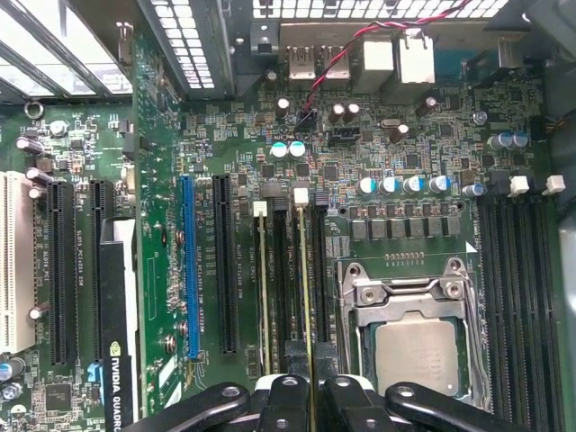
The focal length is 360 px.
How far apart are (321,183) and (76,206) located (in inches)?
5.03

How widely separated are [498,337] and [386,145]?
122 mm

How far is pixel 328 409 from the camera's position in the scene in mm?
102

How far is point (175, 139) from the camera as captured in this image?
16.4 cm

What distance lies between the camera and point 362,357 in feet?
0.604

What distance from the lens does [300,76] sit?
17.8 centimetres

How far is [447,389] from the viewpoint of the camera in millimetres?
184

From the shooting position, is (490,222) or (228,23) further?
(490,222)

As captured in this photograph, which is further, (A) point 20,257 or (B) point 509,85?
(B) point 509,85

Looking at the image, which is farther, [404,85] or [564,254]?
[564,254]

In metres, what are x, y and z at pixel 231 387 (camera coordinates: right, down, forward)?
(-0.015, 0.046, 0.099)

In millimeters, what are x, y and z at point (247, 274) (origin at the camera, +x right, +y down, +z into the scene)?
(-21, 27, 186)

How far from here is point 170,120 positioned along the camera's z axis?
0.157 m

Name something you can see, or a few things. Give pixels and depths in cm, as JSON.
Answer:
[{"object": "shiny CPU socket", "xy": [416, 346], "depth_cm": 18.4}]

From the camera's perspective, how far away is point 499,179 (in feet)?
0.627

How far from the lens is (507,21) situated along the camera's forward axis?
16.5 cm

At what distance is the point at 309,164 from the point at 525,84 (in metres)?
0.135

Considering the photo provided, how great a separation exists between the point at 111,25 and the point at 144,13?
0.014 m
